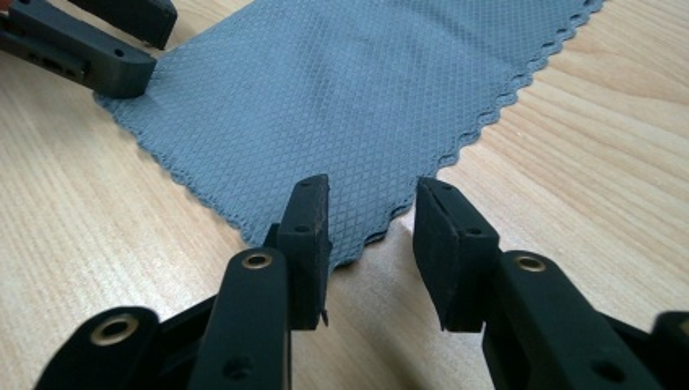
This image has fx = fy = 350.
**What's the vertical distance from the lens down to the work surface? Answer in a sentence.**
The camera is at 0.104 m.

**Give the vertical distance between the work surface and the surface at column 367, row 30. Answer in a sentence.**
Its height is 0.000 m.

